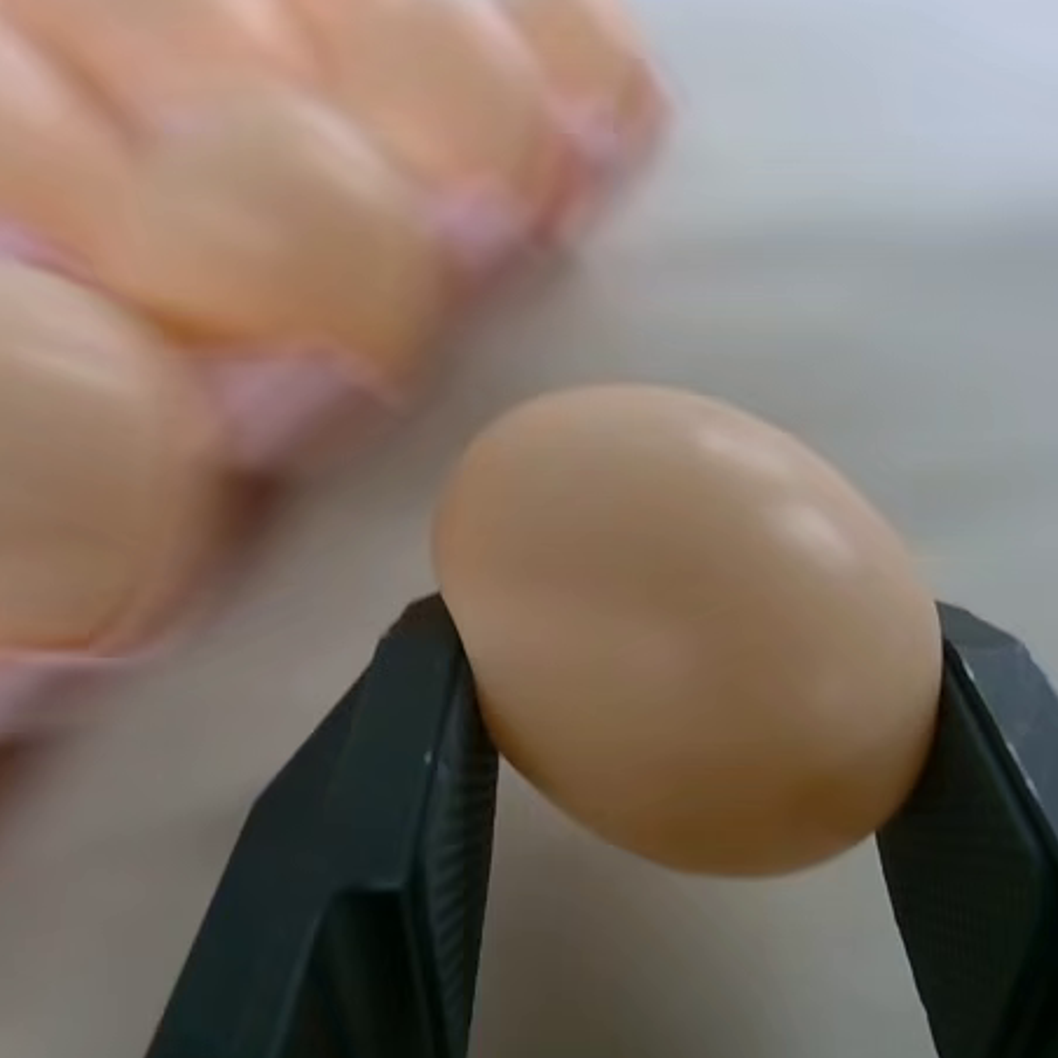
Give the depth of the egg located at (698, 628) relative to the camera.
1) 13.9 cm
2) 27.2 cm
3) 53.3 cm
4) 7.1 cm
4)
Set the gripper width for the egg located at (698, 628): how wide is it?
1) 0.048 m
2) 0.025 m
1)
